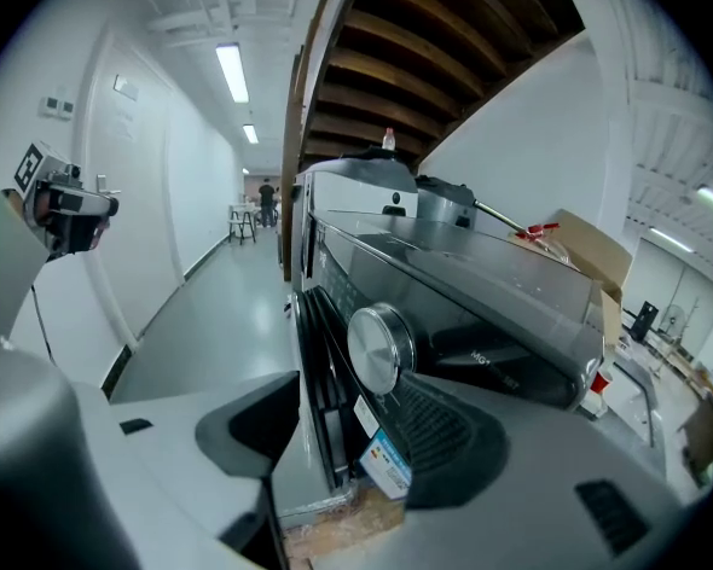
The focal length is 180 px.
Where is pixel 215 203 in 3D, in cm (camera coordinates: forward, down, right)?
(251.5, -140.6, -242.1)

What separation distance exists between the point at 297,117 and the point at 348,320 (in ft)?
6.177

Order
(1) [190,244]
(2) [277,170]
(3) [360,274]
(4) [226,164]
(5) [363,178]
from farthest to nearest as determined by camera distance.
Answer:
(2) [277,170], (4) [226,164], (1) [190,244], (5) [363,178], (3) [360,274]

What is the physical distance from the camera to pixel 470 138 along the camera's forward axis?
113.3 centimetres

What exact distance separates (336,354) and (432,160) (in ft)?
6.685

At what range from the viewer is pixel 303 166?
1532 millimetres

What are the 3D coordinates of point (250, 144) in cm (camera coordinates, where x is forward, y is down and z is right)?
(299.8, -303.1, -226.1)

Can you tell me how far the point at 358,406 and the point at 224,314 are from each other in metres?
1.509

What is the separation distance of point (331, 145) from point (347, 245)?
5.700ft

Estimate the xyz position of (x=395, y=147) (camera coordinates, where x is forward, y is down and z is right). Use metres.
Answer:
(1.461, -1.290, 0.375)

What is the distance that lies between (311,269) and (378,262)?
0.264 m

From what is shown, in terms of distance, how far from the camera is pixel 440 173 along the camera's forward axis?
1507 mm

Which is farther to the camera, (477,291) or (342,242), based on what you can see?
(342,242)

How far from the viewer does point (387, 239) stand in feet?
0.513

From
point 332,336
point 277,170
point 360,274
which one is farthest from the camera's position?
point 277,170

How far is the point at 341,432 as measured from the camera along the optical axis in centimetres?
21.3

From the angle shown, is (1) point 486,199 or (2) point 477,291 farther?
(1) point 486,199

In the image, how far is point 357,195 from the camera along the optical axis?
0.690m

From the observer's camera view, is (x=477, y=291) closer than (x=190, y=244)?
Yes

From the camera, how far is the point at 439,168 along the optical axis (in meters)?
1.504

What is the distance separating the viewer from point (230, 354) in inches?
36.70

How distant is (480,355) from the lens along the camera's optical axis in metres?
0.073

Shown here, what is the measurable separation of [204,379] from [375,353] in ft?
3.676
